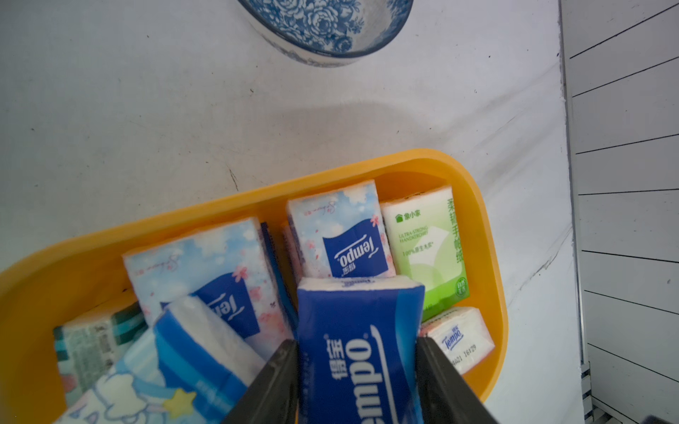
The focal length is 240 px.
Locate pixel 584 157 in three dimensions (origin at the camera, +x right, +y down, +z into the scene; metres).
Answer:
(0.314, -0.071, 0.321)

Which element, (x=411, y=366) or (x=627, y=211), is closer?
(x=411, y=366)

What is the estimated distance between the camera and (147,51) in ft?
0.45

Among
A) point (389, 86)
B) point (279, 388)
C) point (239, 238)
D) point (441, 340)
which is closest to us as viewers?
point (279, 388)

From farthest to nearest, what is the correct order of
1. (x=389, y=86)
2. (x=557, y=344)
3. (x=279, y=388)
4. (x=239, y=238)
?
(x=557, y=344), (x=389, y=86), (x=239, y=238), (x=279, y=388)

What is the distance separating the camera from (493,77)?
0.24 m

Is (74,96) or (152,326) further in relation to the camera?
(74,96)

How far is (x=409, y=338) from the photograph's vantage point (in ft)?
0.27

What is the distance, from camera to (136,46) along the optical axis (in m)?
0.13

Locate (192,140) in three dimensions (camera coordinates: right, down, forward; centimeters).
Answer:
(-9.6, -4.1, 14.4)

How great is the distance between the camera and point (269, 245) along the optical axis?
0.12 metres

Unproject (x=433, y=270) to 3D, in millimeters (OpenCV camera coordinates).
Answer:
(49, 32, 142)

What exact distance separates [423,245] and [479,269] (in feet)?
0.15

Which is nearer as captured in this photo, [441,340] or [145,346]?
[145,346]

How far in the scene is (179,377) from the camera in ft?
0.27

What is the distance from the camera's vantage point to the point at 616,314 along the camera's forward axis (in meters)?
0.32

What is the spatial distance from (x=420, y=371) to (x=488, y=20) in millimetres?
296

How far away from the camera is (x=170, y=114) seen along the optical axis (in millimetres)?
140

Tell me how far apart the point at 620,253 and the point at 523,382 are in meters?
0.21

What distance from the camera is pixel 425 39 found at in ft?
0.67

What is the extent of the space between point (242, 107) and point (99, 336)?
0.420 ft

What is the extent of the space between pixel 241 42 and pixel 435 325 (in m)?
0.20

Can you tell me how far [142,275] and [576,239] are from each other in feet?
1.46
